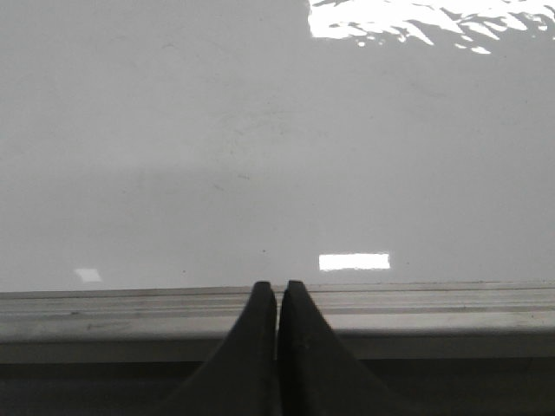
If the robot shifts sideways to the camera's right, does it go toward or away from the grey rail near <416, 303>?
Toward.
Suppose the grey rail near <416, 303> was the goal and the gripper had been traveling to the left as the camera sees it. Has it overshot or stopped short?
Overshot.
